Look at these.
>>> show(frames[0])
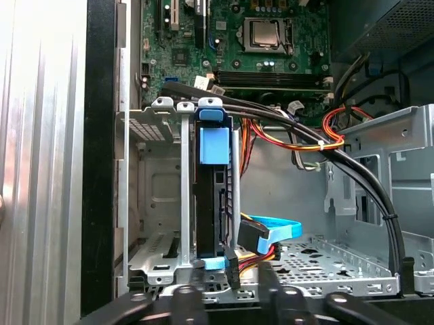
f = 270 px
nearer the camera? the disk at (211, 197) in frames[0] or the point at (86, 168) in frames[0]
the point at (86, 168) in frames[0]
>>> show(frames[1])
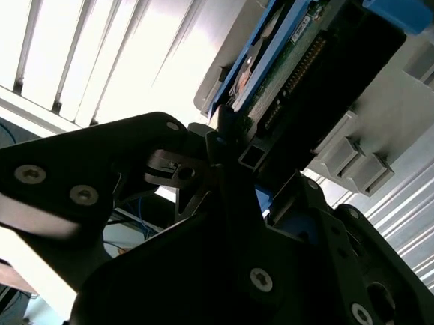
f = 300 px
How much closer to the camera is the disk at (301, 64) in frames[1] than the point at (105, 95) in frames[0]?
2.6 in
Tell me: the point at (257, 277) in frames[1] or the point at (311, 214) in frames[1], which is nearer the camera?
the point at (257, 277) in frames[1]
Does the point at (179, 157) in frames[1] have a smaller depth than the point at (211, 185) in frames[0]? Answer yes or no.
yes
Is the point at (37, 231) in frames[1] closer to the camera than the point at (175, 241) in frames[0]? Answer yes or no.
yes
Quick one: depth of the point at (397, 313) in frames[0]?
7.1 in
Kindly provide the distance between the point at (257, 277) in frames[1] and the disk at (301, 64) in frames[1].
2.9 in
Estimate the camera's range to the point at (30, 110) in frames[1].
12.3 in
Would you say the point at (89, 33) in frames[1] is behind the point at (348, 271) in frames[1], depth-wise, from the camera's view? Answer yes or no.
yes
